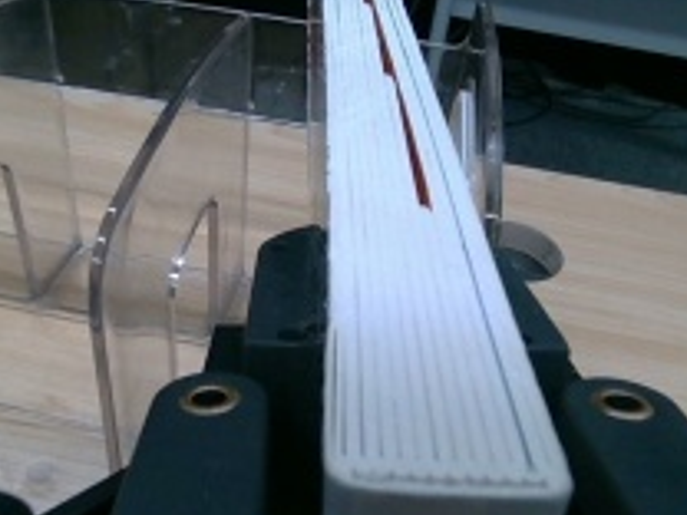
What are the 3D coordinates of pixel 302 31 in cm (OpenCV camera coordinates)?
(-1.5, -8.0, 25.4)

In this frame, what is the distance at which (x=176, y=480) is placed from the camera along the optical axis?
0.062 metres

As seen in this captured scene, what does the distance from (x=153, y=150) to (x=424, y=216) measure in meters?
0.104

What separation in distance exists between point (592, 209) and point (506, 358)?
0.356 meters

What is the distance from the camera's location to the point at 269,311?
0.086 metres

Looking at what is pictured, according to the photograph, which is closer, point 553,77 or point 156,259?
point 156,259

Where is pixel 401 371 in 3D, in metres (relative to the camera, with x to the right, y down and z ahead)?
(0.005, 0.011, 0.068)

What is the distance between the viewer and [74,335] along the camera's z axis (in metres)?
0.293

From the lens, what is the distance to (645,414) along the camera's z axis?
72 millimetres

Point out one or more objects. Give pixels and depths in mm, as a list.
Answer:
- slim white ribbed-edged book (411, 282): 79 mm

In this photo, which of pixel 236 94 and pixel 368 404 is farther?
pixel 236 94

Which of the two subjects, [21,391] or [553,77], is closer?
[21,391]

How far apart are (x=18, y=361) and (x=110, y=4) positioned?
142 millimetres

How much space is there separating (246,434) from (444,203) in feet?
0.134

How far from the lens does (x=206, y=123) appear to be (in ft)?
0.729

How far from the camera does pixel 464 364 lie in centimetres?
7.0

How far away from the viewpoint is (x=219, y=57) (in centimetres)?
21.9

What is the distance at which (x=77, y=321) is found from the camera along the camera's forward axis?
0.985ft
